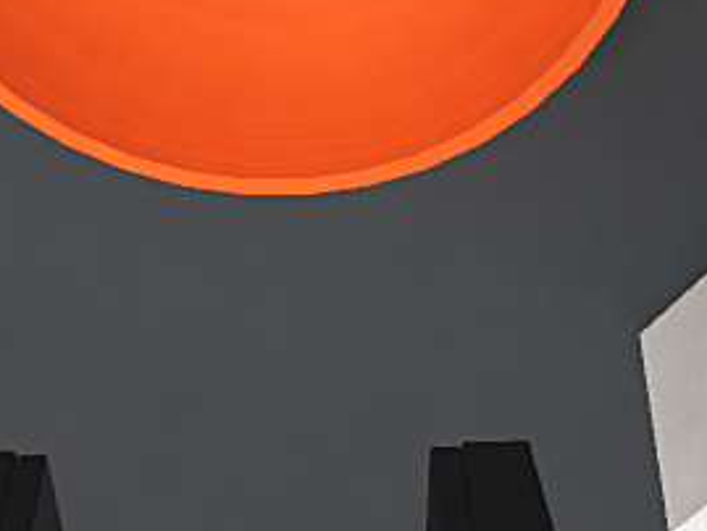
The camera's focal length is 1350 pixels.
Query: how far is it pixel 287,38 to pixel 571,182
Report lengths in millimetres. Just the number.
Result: 62
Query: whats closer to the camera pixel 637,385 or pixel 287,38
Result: pixel 287,38
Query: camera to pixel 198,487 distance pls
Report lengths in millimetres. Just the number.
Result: 311
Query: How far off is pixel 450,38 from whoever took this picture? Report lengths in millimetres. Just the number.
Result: 207
